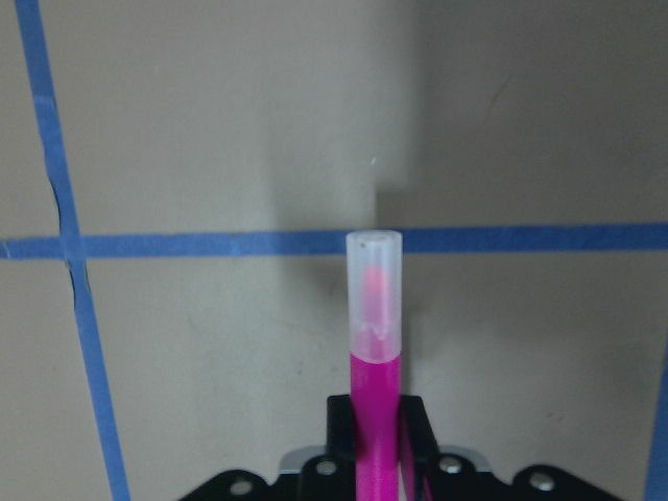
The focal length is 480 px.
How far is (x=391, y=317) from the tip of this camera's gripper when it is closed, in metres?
0.04

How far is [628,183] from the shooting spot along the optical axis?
169 mm

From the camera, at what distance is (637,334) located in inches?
7.20

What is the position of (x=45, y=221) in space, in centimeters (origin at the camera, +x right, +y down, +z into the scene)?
(-12.3, -1.3, 20.3)

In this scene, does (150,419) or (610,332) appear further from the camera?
(150,419)

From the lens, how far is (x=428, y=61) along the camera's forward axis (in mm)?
167

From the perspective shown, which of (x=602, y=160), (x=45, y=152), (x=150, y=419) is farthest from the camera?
(x=150, y=419)

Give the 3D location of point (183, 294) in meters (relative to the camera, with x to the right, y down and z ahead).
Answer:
(-0.065, 0.018, 0.204)

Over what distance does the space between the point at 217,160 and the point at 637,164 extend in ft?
0.50

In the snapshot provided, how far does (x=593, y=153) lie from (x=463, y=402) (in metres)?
0.11

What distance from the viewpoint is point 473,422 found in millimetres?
202

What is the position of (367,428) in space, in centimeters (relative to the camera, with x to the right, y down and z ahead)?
(0.9, 4.9, 13.4)

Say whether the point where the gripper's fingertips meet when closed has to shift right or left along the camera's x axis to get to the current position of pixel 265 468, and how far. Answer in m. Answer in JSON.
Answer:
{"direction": "left", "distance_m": 0.045}

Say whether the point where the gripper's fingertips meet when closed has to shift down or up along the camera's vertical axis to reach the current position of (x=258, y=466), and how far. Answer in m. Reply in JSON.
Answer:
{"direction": "down", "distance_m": 0.041}

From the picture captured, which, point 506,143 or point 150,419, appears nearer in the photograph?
point 506,143

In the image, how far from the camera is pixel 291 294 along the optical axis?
0.20 metres

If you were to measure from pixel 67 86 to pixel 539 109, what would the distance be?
0.575 ft

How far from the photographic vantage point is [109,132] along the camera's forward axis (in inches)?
7.44

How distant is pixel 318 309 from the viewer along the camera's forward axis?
19.8cm

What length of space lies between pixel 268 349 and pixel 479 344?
87 mm

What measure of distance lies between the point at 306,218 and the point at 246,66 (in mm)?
60

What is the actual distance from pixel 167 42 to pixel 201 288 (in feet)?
0.31

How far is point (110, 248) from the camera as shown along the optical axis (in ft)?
0.67

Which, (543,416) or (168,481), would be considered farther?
(168,481)

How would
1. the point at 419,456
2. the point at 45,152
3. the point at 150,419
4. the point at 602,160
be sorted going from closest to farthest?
the point at 419,456 → the point at 602,160 → the point at 45,152 → the point at 150,419

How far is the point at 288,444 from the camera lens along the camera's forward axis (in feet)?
0.71

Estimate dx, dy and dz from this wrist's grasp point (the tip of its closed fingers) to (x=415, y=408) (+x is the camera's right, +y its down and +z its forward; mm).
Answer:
(12, -10, -13)
